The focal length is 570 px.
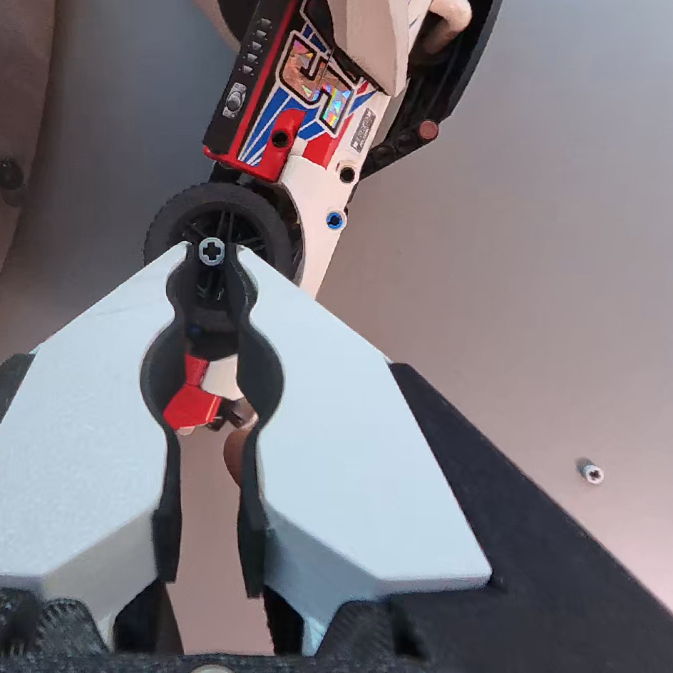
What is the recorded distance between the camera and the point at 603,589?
0.072 m

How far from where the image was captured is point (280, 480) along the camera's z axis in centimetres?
7.6

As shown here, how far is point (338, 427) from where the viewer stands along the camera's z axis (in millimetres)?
85

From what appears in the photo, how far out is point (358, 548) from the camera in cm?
7.0

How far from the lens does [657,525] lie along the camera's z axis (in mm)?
297

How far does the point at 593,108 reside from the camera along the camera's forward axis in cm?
28.7

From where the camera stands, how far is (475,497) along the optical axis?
79 mm
